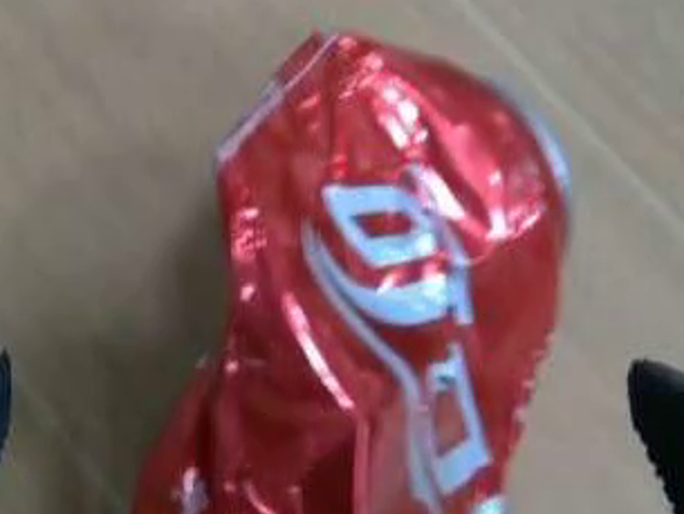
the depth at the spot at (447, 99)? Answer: 5.3 in
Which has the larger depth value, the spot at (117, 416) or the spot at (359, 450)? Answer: the spot at (117, 416)
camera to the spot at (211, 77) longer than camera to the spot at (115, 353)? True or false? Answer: true
